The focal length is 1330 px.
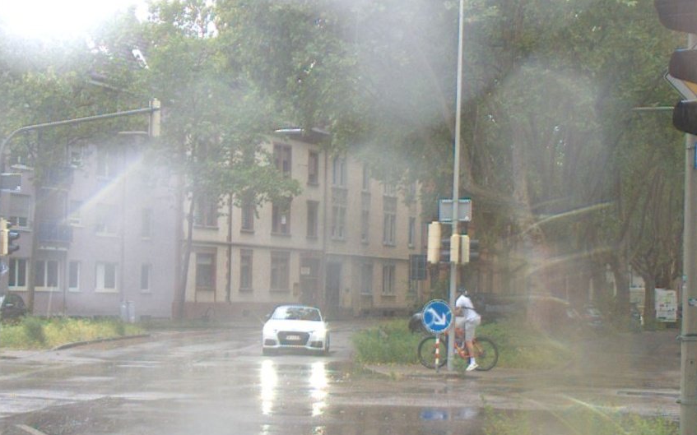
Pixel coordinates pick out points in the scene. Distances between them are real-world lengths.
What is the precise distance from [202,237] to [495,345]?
4560 cm

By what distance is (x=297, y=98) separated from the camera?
43502 millimetres

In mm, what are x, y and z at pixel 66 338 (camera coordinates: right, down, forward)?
(-7903, 3230, 36753)

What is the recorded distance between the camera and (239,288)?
7808cm

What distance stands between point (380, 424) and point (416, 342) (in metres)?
5.90

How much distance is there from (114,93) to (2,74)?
5341mm

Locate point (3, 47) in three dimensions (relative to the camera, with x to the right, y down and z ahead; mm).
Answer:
(-13478, -6323, 51648)

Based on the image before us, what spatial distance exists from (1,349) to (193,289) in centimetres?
4437

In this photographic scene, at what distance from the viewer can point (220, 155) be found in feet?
210

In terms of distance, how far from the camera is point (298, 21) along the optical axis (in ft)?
114

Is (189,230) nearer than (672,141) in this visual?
No

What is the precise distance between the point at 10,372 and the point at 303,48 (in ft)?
36.2

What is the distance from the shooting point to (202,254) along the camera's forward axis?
7502 cm

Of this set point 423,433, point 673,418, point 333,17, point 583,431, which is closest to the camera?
point 583,431

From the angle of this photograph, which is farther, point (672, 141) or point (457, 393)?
point (457, 393)

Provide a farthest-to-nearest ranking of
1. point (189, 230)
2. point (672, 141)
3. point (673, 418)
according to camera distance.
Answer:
point (189, 230)
point (673, 418)
point (672, 141)

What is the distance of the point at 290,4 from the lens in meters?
33.9

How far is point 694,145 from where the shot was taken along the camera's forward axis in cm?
743

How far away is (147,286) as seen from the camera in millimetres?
70708

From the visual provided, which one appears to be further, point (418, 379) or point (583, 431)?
point (418, 379)

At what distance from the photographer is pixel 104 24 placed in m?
54.8

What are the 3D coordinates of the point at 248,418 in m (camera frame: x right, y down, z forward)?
(-1.15, 2.22, 15.21)

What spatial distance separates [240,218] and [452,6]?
46785 millimetres
